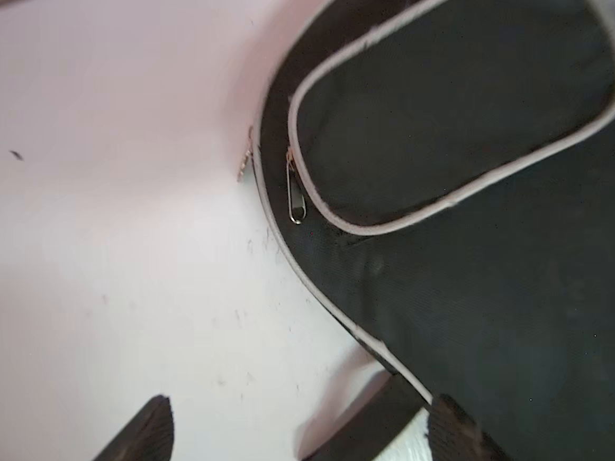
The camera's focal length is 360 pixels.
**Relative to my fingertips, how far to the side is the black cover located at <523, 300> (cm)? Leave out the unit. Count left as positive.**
-11.0

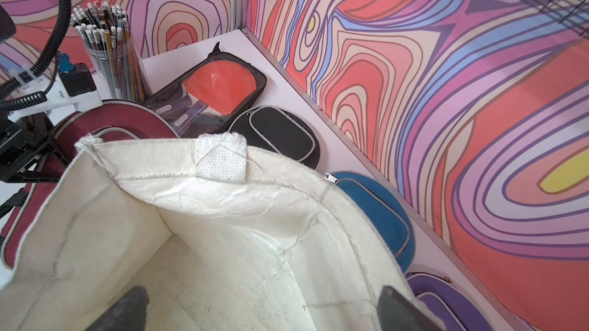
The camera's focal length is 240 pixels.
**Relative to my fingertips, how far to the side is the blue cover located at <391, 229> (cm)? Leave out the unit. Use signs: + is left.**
-22.5

